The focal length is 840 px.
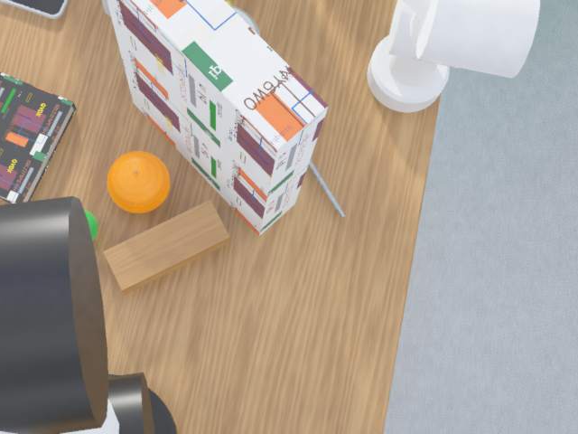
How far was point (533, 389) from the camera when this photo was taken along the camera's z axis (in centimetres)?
164.3

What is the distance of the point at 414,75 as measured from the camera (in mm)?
893

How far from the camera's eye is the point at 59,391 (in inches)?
13.74

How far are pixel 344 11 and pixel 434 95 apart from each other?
15.1 cm

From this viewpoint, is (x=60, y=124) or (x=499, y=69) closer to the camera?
(x=499, y=69)

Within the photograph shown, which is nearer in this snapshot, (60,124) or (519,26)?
(519,26)

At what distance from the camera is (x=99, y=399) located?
0.389m

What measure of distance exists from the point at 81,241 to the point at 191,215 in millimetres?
477

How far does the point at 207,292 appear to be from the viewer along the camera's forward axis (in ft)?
2.896

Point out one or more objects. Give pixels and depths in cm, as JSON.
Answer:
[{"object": "block", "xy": [167, 247], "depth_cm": 86.1}, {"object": "box", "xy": [221, 100], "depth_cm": 64.7}]

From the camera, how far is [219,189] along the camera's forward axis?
35.14 inches

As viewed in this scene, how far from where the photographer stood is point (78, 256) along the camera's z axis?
0.377m

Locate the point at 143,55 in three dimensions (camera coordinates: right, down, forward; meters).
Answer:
(-0.129, -0.143, 0.741)

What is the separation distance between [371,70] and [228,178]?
8.70 inches

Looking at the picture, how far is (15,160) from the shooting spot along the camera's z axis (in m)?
0.879

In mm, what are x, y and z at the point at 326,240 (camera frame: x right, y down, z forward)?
(40, 26, 907)

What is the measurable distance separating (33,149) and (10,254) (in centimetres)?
56.3
